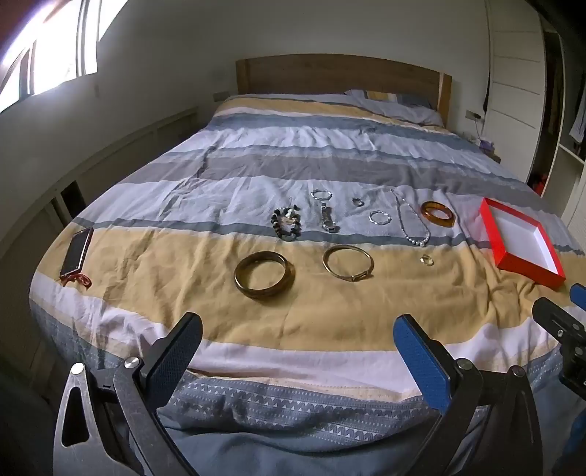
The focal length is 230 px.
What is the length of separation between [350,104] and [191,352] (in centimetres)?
163.8

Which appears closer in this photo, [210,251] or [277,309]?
[277,309]

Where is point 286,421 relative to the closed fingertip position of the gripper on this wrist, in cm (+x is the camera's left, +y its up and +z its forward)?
(0.9, -10.8, 1.7)

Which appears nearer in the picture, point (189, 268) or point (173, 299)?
point (173, 299)

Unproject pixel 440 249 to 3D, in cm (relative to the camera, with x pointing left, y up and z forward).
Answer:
(-22.8, -0.1, 31.0)

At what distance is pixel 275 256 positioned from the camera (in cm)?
30.8

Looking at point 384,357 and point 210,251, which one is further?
point 210,251

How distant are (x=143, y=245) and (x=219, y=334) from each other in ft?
0.786

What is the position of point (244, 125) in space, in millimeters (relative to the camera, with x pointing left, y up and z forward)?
(274, 643, 1019)

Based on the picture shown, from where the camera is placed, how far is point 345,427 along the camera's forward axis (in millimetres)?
138

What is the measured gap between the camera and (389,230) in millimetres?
352

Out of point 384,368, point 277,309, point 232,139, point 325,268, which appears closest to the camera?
point 384,368

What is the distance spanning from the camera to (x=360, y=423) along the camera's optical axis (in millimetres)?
135

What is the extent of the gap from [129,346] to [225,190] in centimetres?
36.4

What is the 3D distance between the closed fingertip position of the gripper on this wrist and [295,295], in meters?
0.135

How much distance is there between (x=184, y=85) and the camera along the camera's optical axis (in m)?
1.420

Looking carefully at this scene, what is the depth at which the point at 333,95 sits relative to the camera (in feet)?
4.290

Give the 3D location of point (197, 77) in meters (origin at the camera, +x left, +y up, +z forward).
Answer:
(0.927, 1.598, 1.489)

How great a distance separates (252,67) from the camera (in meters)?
1.410

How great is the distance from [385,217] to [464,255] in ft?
0.517

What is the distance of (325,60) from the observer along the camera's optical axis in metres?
1.327

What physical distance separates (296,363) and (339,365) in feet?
0.135

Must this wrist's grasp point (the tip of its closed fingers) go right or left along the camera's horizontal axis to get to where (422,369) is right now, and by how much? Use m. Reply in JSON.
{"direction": "right", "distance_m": 0.051}

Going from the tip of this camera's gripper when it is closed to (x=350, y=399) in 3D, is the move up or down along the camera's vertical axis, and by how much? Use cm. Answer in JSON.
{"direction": "down", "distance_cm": 8.4}

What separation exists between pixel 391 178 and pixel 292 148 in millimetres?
330

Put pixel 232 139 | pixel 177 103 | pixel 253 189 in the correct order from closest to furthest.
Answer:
pixel 253 189
pixel 232 139
pixel 177 103

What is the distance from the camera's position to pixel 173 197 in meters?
0.438
